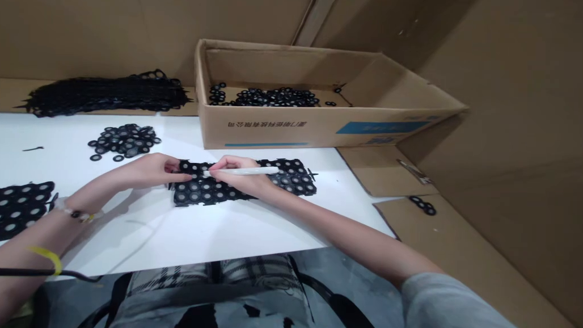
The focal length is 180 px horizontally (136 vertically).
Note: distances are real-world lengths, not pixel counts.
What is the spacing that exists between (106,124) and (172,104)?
16.3 cm

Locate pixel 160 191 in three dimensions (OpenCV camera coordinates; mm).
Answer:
(-218, 66, 256)

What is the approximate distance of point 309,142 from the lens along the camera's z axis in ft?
1.393

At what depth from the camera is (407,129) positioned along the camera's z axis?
47.0cm

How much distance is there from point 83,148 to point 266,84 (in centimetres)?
50.8

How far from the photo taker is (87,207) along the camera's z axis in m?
0.148

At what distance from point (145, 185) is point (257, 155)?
239mm

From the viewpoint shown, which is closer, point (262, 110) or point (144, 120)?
point (262, 110)

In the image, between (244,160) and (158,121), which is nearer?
(244,160)

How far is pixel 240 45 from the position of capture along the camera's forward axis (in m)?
0.372

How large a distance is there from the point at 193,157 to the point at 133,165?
135 mm

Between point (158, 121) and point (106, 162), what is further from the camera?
point (158, 121)

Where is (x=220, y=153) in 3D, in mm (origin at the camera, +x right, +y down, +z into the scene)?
(-150, -29, 361)

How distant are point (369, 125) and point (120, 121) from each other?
0.528 metres

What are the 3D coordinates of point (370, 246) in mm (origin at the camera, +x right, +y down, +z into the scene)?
(96, 144, 296)

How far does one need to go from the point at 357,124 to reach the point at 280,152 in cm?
16.0

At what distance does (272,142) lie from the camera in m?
0.380

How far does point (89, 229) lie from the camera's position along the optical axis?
0.600ft

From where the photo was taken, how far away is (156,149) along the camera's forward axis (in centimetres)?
29.9

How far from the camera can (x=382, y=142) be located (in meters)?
0.521

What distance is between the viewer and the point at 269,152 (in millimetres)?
409
